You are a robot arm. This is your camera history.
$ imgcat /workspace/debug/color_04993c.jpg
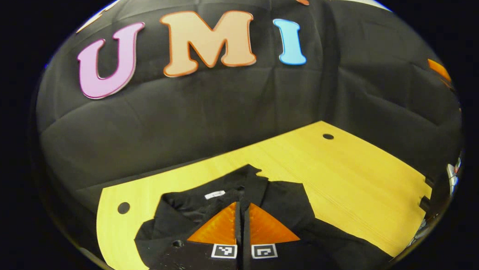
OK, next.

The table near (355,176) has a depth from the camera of 30.9cm.
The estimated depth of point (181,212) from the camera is 27.7cm.
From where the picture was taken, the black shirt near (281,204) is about 27.4cm away.
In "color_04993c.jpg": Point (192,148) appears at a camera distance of 52.6cm.
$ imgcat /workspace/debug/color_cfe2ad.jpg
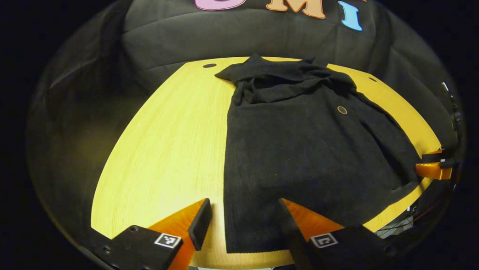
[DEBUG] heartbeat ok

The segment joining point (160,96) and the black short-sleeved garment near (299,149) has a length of 36.5cm.
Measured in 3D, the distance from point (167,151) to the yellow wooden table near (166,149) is 0.5cm.
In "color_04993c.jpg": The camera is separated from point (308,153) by 45.1cm.
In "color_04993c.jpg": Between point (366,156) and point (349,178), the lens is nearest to point (349,178).
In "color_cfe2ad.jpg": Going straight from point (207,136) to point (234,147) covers 5.2cm.
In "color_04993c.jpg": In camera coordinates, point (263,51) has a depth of 47.4cm.
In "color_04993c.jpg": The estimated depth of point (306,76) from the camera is 59.1cm.
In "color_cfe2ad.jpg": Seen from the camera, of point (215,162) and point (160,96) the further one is point (160,96).
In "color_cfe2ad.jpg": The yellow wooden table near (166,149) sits 20.1cm from the camera.
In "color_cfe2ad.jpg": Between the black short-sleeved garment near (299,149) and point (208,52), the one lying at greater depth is point (208,52).
